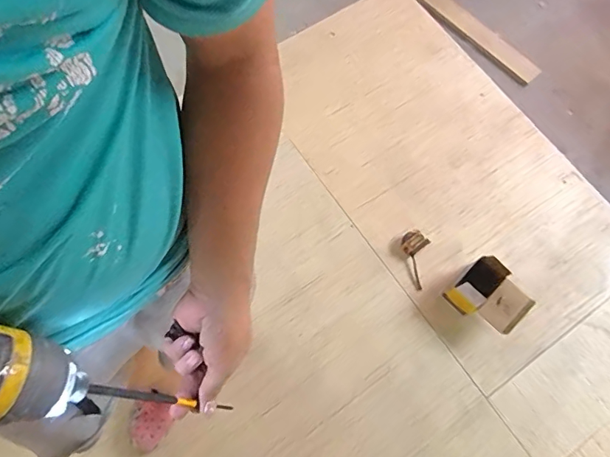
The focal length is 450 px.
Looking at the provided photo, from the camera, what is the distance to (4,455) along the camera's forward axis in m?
1.155

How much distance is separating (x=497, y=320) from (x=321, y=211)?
53.4 centimetres

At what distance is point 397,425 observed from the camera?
3.593 ft

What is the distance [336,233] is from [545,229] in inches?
22.52

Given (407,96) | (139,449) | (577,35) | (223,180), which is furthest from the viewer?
(577,35)

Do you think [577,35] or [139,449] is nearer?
[139,449]

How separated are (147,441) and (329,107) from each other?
1016 millimetres

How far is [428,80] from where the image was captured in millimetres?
1383

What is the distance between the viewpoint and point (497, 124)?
4.372ft

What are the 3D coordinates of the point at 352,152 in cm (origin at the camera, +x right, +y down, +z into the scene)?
(13.9, -22.5, 133.9)

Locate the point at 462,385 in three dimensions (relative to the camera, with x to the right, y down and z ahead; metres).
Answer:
(0.386, 0.383, 1.112)

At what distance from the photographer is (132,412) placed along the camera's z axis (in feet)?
3.491

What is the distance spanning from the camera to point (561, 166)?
128.7 centimetres

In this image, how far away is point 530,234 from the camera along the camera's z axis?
1224 mm

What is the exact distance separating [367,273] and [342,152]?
36.7 centimetres

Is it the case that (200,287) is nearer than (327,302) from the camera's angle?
Yes

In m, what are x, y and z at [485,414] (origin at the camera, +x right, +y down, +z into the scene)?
(0.430, 0.444, 1.083)

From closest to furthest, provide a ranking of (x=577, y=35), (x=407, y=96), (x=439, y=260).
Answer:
(x=439, y=260)
(x=407, y=96)
(x=577, y=35)

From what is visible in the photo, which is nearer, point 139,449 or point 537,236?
point 139,449

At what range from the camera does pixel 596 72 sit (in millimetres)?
1526

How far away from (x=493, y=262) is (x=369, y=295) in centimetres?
32.5

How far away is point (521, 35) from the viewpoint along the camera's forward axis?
1669 millimetres

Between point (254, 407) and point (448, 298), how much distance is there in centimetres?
58.5
